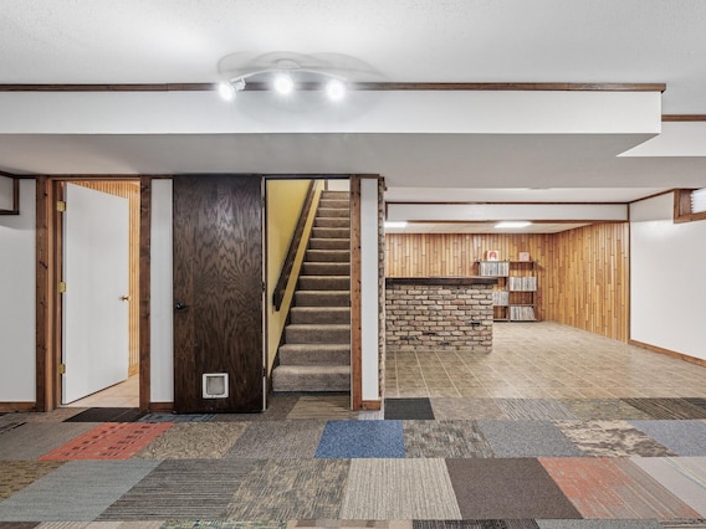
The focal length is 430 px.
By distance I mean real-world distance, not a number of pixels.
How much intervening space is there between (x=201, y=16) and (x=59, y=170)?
259cm

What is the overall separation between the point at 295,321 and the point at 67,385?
2.24 m

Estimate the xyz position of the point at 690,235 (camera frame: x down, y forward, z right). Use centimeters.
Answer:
(-38, 556, 444)

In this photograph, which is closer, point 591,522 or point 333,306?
point 591,522

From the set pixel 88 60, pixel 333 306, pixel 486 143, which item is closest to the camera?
pixel 88 60

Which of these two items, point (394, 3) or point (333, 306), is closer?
point (394, 3)

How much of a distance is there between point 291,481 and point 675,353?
5.72 m

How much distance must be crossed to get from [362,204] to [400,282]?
3.23 meters

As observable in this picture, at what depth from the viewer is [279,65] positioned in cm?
234

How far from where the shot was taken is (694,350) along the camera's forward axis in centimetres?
540

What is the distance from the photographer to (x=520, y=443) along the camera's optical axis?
118 inches

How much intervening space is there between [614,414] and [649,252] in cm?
393

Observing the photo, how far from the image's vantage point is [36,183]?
3942 mm

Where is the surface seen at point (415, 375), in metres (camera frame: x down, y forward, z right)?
(1.30, 5.03, 0.74)

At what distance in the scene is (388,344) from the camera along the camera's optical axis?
22.1 feet

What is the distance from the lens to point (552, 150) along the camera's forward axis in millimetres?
2943

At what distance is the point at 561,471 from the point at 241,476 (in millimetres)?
1922

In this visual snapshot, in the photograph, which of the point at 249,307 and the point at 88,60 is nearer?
the point at 88,60

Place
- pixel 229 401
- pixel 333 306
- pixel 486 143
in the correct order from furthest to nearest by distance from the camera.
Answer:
1. pixel 333 306
2. pixel 229 401
3. pixel 486 143

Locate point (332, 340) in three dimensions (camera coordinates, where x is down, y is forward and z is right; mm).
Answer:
(839, 4755, -222)

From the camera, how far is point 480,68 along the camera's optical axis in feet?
7.78

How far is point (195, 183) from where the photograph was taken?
12.5 feet

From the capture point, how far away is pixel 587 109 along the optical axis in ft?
8.26
